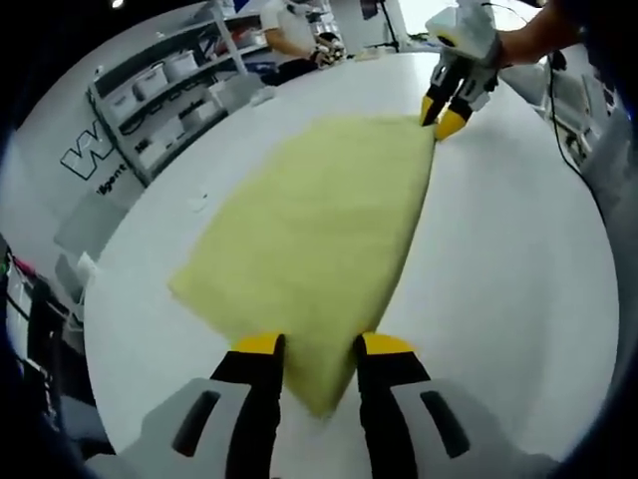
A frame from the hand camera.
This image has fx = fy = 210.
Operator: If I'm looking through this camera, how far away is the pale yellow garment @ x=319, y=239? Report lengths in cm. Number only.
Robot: 17.2
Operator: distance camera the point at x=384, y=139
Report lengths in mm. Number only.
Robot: 244
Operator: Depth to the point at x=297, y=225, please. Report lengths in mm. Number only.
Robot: 191
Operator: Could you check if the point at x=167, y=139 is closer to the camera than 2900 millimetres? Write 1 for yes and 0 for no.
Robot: 1
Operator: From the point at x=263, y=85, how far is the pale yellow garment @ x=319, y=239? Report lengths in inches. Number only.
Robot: 87.4
